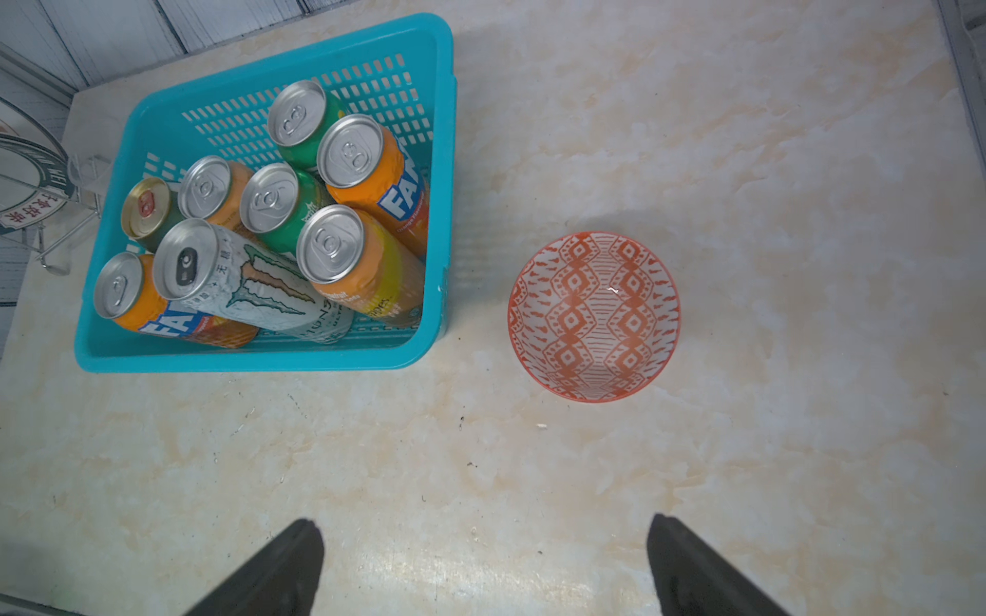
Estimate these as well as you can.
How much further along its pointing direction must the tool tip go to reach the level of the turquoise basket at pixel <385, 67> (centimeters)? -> Counting only the direction the gripper points, the turquoise basket is ahead of the jaw tips by 29.7 centimeters.
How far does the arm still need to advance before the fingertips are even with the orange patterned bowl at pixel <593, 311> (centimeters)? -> Moving straight along its axis, the tool tip reaches the level of the orange patterned bowl after 19.5 centimeters.
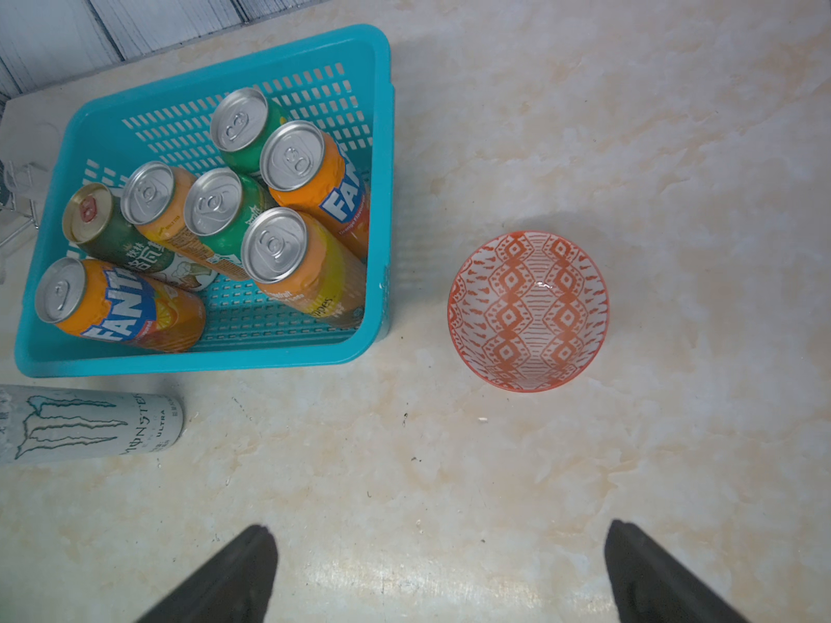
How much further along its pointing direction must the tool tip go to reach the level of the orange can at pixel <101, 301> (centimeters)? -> Counting only the direction the gripper points, the orange can at pixel <101, 301> is ahead of the jaw tips by 20.2 centimeters.
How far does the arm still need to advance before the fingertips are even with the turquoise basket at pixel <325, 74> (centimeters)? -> Moving straight along its axis, the tool tip reaches the level of the turquoise basket after 31.1 centimeters.
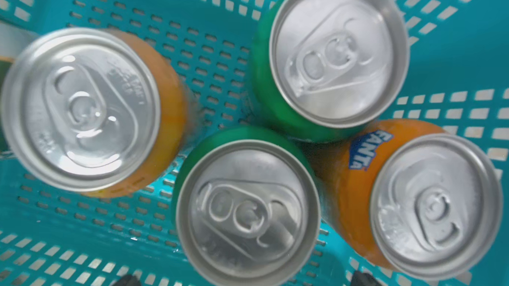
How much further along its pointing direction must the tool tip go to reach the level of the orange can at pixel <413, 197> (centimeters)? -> Counting only the direction the gripper points, the orange can at pixel <413, 197> is ahead of the jaw tips by 1.4 centimeters.
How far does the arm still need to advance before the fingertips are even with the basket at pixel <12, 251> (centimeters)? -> Moving straight along its axis, the tool tip reaches the level of the basket after 5.9 centimeters.
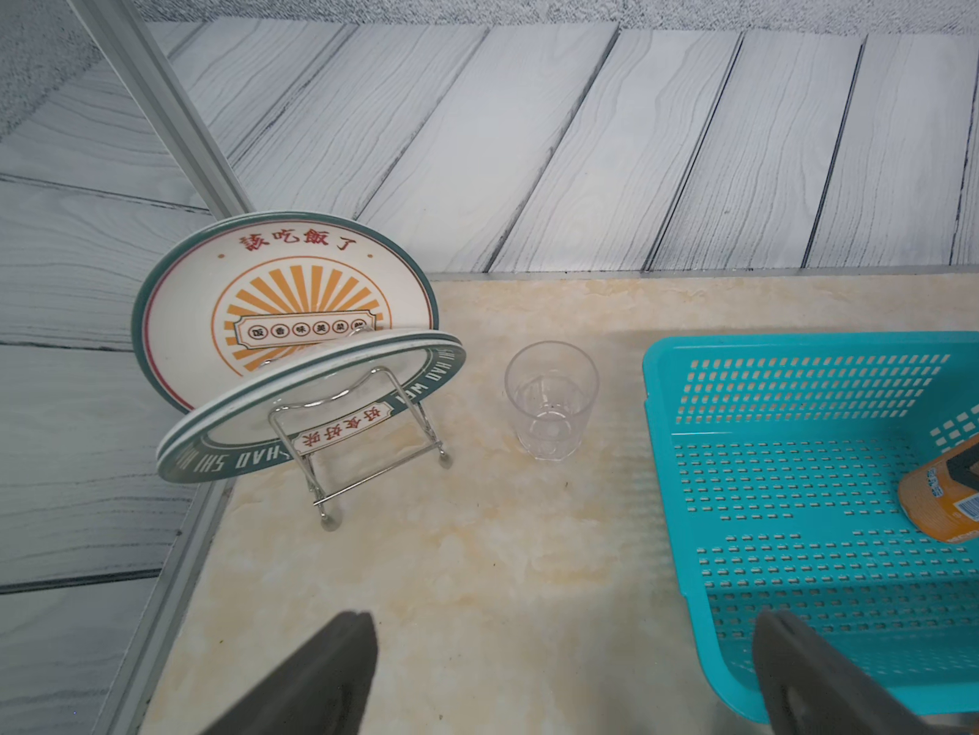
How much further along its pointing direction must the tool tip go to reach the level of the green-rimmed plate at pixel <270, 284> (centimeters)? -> Counting only the direction the gripper points, the green-rimmed plate at pixel <270, 284> is ahead of the jaw tips by 22.9 centimeters.
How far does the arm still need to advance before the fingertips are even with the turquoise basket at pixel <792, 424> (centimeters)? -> Moving straight along its axis, the tool tip reaches the level of the turquoise basket after 30.0 centimeters.
